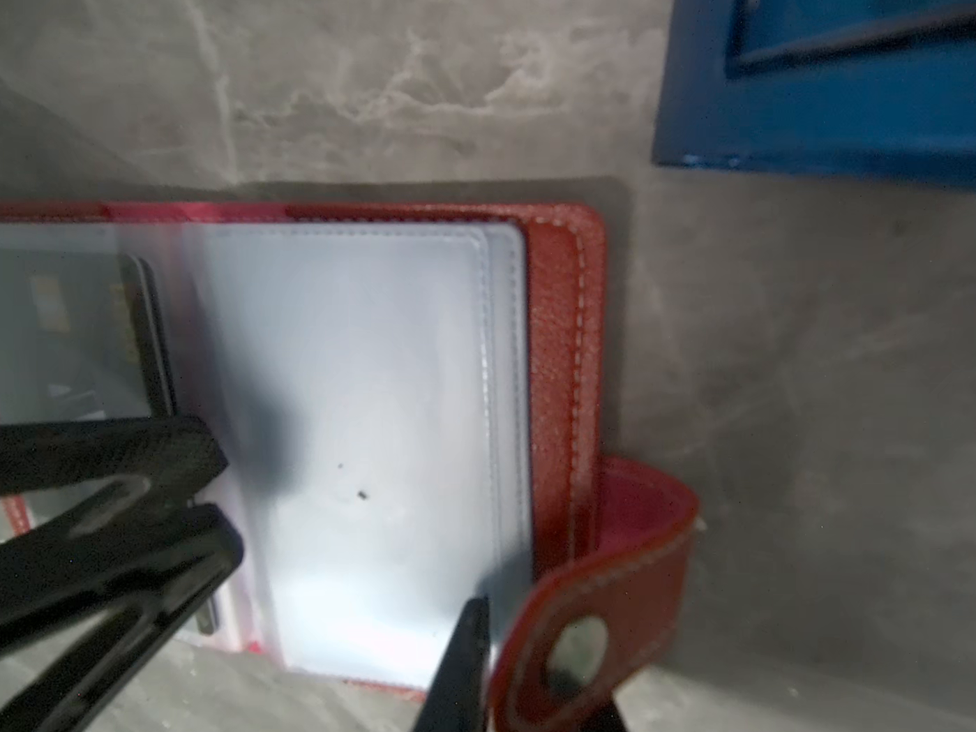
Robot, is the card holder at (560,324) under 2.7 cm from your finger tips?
no
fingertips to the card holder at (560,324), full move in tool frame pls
0.9 cm to the right; 5.5 cm up; 1.2 cm forward
